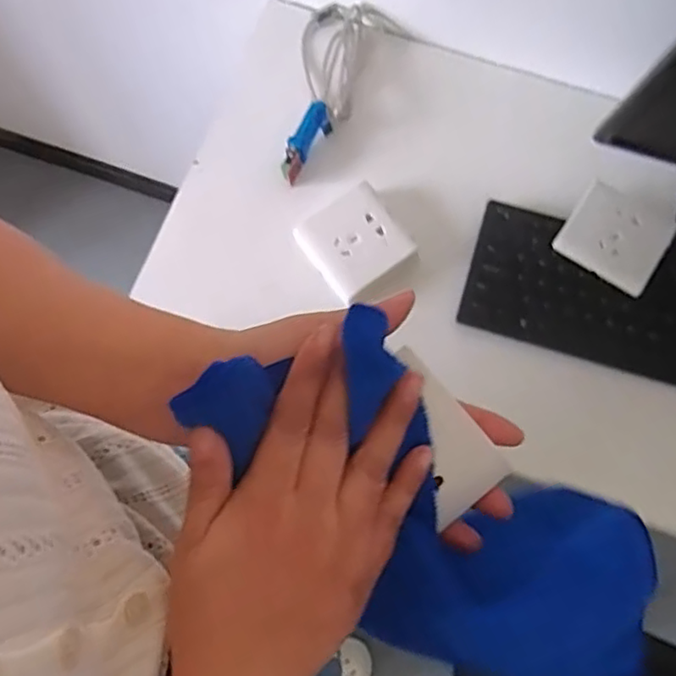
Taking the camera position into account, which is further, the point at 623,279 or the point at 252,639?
the point at 623,279

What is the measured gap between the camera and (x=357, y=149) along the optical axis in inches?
26.44

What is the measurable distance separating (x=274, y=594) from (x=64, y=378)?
14.5 cm

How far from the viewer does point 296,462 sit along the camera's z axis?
29.7 cm

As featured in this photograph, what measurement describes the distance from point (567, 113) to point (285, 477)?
21.29 inches

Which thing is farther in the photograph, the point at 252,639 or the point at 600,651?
the point at 600,651

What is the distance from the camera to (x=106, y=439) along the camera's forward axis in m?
0.386

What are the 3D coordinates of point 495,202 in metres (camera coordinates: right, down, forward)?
(0.151, -0.130, 0.629)

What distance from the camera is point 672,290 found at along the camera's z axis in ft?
1.962

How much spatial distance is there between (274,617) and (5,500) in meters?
0.126

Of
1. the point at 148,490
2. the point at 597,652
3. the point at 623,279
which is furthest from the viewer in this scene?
the point at 623,279

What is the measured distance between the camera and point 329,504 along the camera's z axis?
29.9cm

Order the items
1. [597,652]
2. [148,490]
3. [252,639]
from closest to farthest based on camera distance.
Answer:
1. [252,639]
2. [597,652]
3. [148,490]

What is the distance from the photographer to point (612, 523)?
335 mm

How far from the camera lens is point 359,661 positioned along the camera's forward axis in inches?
49.15

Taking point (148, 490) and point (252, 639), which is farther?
point (148, 490)

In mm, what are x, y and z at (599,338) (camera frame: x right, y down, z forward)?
(236, 0, 598)

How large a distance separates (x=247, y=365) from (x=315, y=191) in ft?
1.305

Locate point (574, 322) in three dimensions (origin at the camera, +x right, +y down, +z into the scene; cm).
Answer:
(21.6, -1.5, 60.3)

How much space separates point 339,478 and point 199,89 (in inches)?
45.81

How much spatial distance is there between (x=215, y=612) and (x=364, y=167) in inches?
19.32

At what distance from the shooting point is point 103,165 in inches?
57.89

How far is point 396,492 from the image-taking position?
0.318 meters
